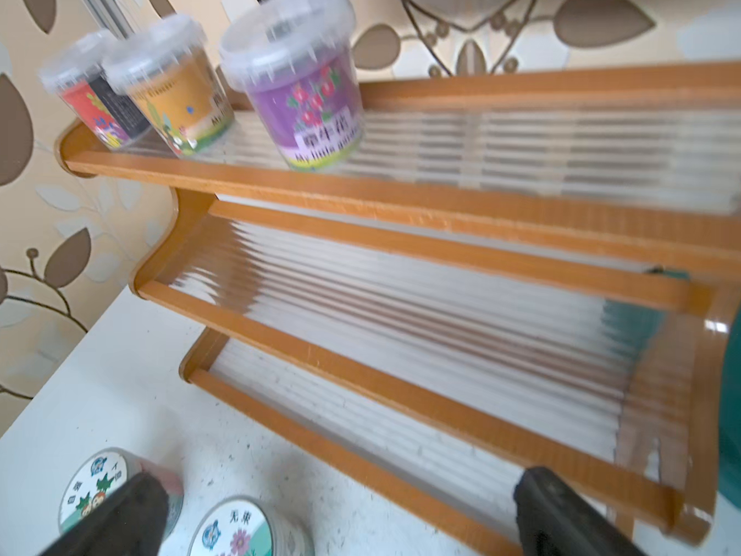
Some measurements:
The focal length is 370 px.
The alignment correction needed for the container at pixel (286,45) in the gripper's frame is 22 mm left and 103 mm up.
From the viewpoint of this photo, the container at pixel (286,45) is 163 mm away.
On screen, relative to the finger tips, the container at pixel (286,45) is higher.
